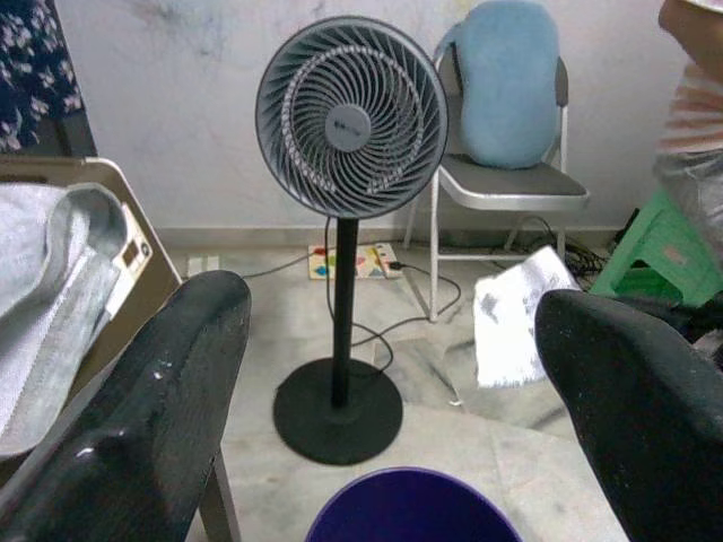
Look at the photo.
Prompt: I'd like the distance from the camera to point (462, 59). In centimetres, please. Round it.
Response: 124 centimetres

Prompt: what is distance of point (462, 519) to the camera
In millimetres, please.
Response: 599 millimetres

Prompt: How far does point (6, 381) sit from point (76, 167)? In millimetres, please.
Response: 217 millimetres

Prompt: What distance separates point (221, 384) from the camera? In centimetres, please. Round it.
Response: 9 centimetres

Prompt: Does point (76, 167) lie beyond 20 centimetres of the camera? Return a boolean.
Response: True

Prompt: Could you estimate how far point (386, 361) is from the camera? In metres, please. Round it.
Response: 1.14 metres

